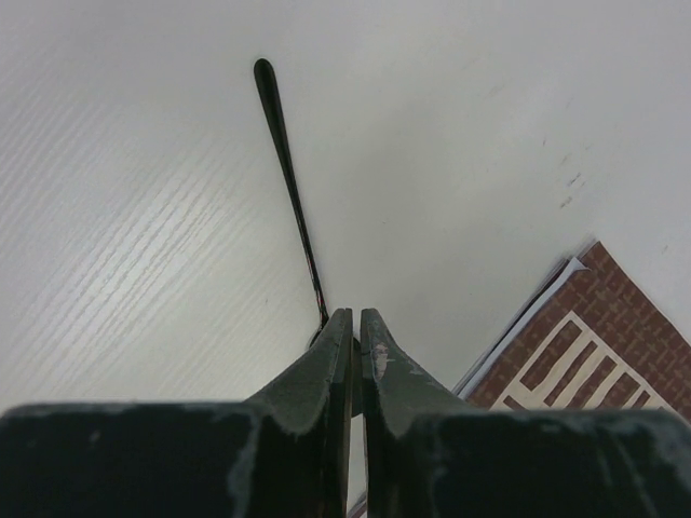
Input: Estimate how far point (181, 125) lies from point (139, 148) in the physical scene. Give it in millimetres.
Output: 26 mm
Input: Is point (475, 227) set back farther from the camera than point (251, 457)?
Output: Yes
Input: Camera distance of point (139, 148)? Give it in millimetres.
Output: 255 mm
Input: What is the true 3D distance from point (251, 457) to point (160, 233)? Give it in millimetres.
Output: 252 mm
Input: camera to point (97, 256) distance pls
Give it in millimetres.
Output: 259 mm
Input: Guess how far point (181, 125) is from the lens. Give it in millimetres.
Output: 258 mm
Input: Which of point (639, 66) and point (160, 233) is the camera farther from?
Output: Point (639, 66)
